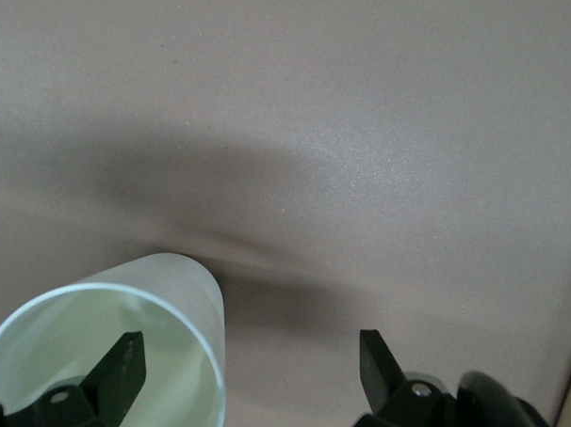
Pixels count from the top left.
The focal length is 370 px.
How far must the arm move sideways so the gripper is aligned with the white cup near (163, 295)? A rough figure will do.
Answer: left by 1 in
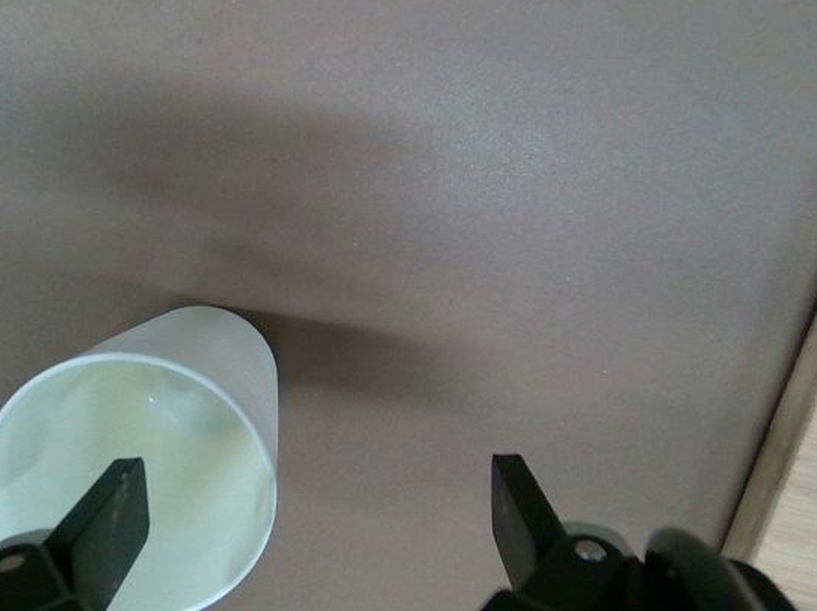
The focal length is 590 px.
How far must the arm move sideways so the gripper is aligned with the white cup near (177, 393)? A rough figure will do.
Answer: left by 2 in
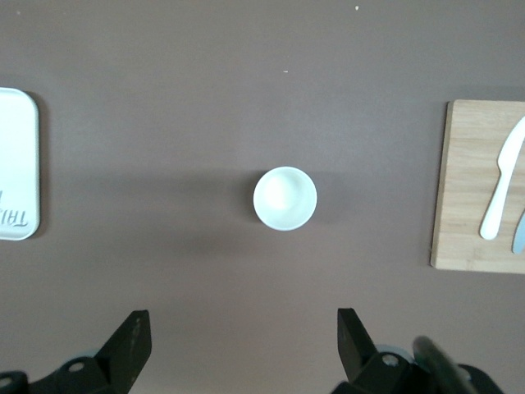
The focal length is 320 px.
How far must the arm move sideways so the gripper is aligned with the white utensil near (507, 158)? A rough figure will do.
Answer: right by 14 in
